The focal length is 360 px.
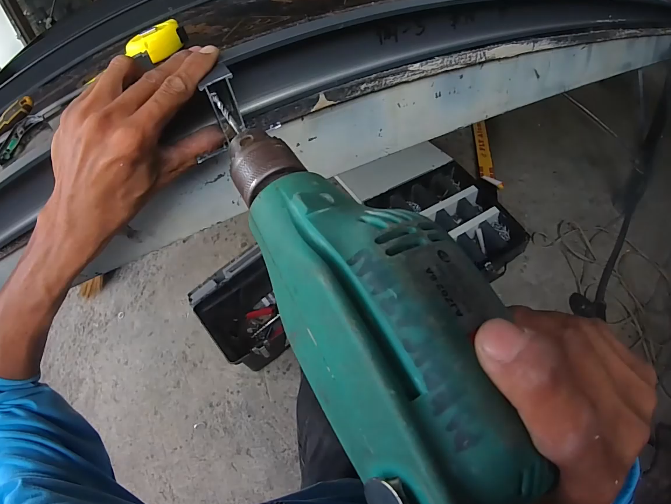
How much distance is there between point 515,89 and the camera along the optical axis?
13.08 inches

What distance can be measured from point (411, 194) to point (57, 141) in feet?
3.485

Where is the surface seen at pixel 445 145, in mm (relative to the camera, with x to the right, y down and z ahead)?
(451, -412, 1343)

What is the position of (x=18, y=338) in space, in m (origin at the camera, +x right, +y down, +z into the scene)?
(-0.236, 0.071, 0.187)

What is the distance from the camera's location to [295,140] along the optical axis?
0.906ft

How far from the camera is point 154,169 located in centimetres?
18.5

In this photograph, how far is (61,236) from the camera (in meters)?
0.176

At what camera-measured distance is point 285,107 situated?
24.4 centimetres

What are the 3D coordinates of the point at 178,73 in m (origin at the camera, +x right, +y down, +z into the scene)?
(-0.087, -0.103, 0.173)

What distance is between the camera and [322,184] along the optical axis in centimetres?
13.0

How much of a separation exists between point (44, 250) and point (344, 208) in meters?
0.200

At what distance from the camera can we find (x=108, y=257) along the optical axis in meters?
0.274

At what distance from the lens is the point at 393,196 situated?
1098 mm

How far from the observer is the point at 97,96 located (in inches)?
6.15

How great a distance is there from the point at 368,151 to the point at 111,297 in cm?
116.3
